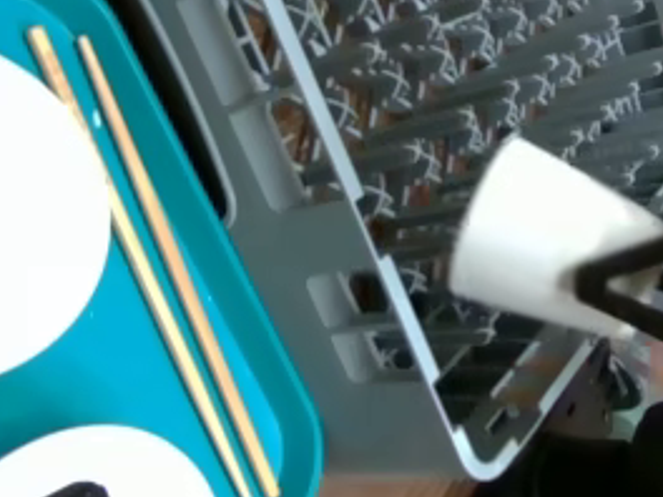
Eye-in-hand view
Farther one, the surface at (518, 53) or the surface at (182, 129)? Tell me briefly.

The surface at (518, 53), I'd say.

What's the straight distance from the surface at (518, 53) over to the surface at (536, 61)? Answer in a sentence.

I'd say 2.4 cm.

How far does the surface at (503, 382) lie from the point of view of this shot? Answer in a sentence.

It's 49.0 cm away.

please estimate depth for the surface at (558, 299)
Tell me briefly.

Roughly 35.2 cm from the viewpoint.

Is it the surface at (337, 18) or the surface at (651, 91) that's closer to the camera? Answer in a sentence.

That's the surface at (337, 18).

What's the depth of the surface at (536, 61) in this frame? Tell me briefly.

Looks like 61.9 cm.

